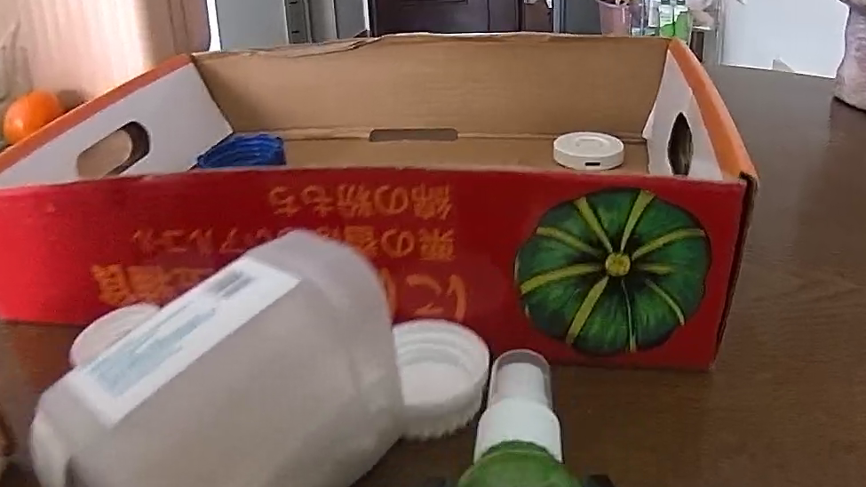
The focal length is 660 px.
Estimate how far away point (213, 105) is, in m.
0.41
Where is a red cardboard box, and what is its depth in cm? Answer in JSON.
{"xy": [486, 245], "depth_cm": 19.7}
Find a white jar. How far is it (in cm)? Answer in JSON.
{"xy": [224, 379], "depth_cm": 13.1}
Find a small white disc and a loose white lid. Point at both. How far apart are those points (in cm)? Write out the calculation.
Small white disc: at (584, 148), depth ≈ 36.1 cm
Loose white lid: at (440, 375), depth ≈ 19.3 cm
Difference in the image plane ≈ 13.2 cm
Depth difference = 36.1 − 19.3 = 16.8 cm
Straight-line distance = √(difference in the image plane² + depth difference²) = √(13.2² + 16.8²) = 21.4 cm
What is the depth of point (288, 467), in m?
0.15
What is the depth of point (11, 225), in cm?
21.1
